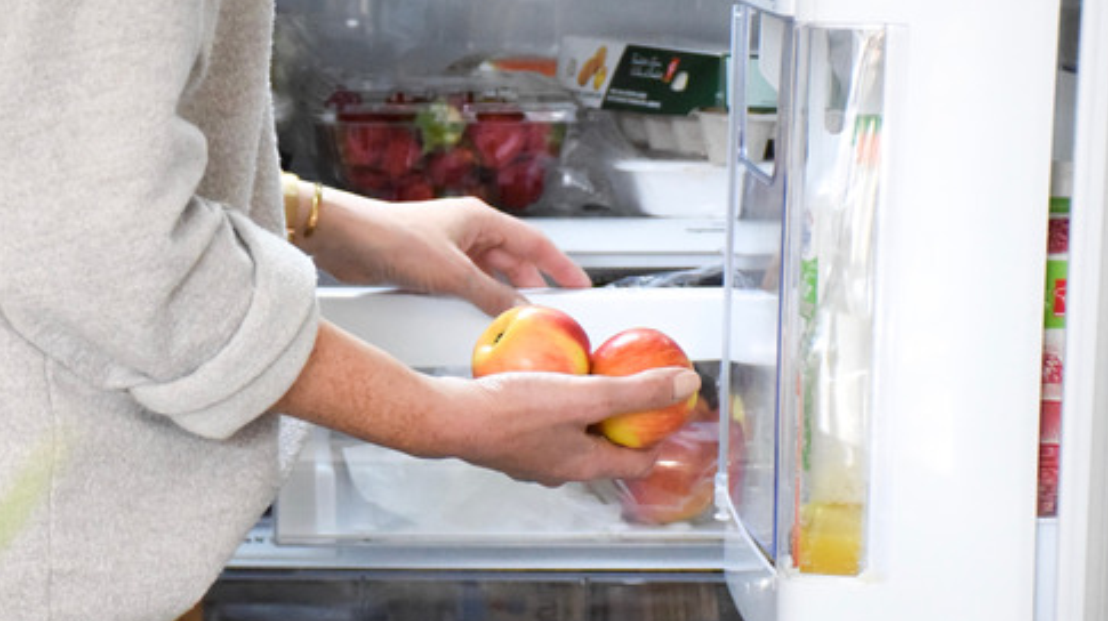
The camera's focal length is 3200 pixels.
Do you think the package with green label or the yellow apple at [629, 364] is closer to the camera?
The yellow apple.
Estimate, in the real 3D scene, the distance from the package with green label at [652, 76] to pixel [453, 26]. Measure in meters.
0.20 m.
Given the apple at [533, 343] and the container of strawberries at [446, 138], return the one closer to the camera.
The apple.
